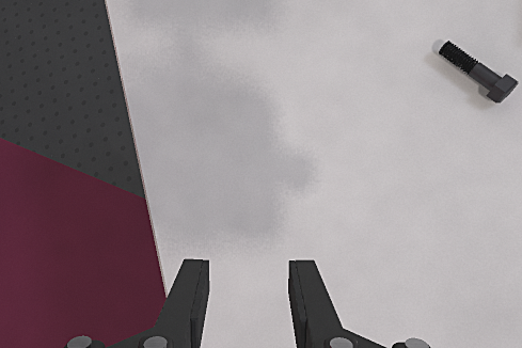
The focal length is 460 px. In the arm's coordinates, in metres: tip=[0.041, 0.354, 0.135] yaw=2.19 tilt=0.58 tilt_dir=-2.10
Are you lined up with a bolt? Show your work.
Bolt: pixel (479, 73)
Spot straight below the gripper: (297, 283)
Error right in the image: about 0.090 m
Error up in the image: about 0.095 m
Image right, in the arm's axes = (cos(yaw), sin(yaw)) = (cos(2.19), sin(2.19)) = (-0.580, 0.814)
Image up, in the arm's axes = (-sin(yaw), cos(yaw)) = (-0.814, -0.580)
Move = error right * image right + error up * image up = 0.090 * (-0.580, 0.814) + 0.095 * (-0.814, -0.580) = (-0.130, 0.018) m
Target = tip + move = (0.041, 0.354) + (-0.130, 0.018) = (-0.089, 0.372) m
Length of the move = sqrt((-0.130)^2 + 0.018^2) = 0.131 m
Lined up (within 0.02 m)? 0.131 >= 0.02, so no
